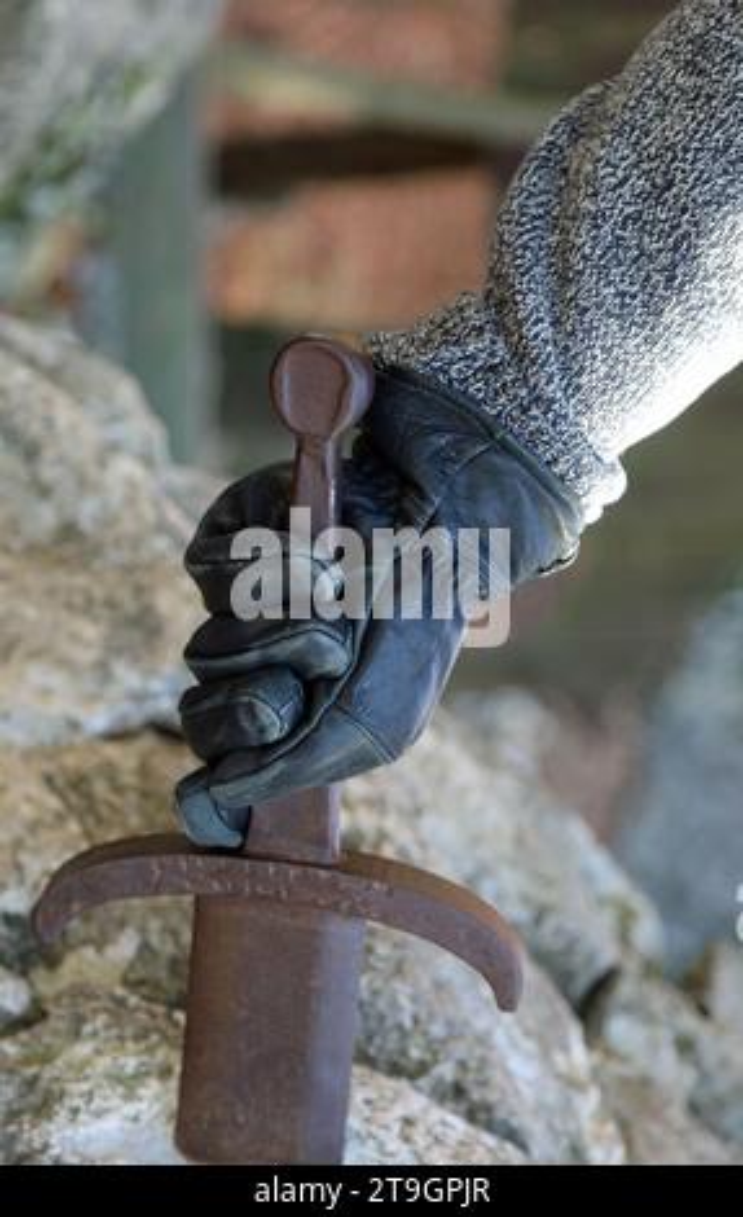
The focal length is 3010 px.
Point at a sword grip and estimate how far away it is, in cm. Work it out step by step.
Location: (319, 431)
Edge pixels: (293, 860), (319, 337)
Span in pixels = sqrt((319 - 293)^2 + (860 - 337)^2) = 524 px
Real span ≈ 14.2 cm
Distance from the camera = focal length * real span / span in pixels = 3010 * 14.2 / 524 = 81.6 cm
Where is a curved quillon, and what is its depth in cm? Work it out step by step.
Location: (293, 892)
Edge pixels: (66, 866), (516, 938)
Span in pixels = sqrt((516 - 66)^2 + (938 - 866)^2) = 456 px
Real span ≈ 12.9 cm
Distance from the camera = focal length * real span / span in pixels = 3010 * 12.9 / 456 = 85.2 cm
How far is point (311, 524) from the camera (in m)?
0.82
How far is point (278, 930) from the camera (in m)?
0.86
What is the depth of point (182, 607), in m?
1.07
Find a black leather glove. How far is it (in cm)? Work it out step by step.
Location: (371, 658)
Edge pixels: (185, 824), (495, 431)
Span in pixels = sqrt((495 - 185)^2 + (824 - 431)^2) = 501 px
Real span ≈ 13.7 cm
Distance from the camera = focal length * real span / span in pixels = 3010 * 13.7 / 501 = 82.3 cm
